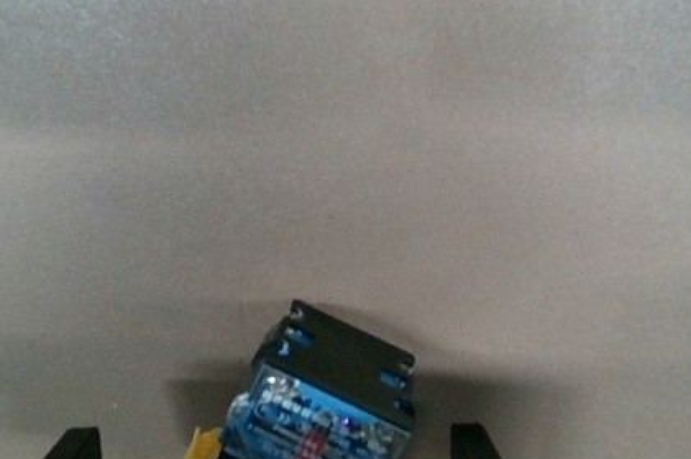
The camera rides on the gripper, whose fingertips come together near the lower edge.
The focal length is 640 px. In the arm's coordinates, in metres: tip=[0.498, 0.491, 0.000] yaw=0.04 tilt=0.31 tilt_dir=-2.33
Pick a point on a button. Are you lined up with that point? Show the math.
Button: pixel (307, 443)
Spot straight below the gripper: (276, 439)
Error right in the picture ~ 0.015 m
Error up in the picture ~ 0.023 m
Picture right, in the arm's axes = (cos(yaw), sin(yaw)) = (cos(0.04), sin(0.04)) = (0.999, 0.040)
Picture up, in the arm's axes = (-sin(yaw), cos(yaw)) = (-0.040, 0.999)
Move = error right * picture right + error up * picture up = 0.015 * (0.999, 0.040) + 0.023 * (-0.040, 0.999) = (0.014, 0.024) m
Target = tip + move = (0.498, 0.491) + (0.014, 0.024) = (0.512, 0.515) m
Distance to move = sqrt(0.014**2 + 0.024**2) = 0.028 m
Lined up (within 0.02 m)? 0.028 >= 0.02, so no
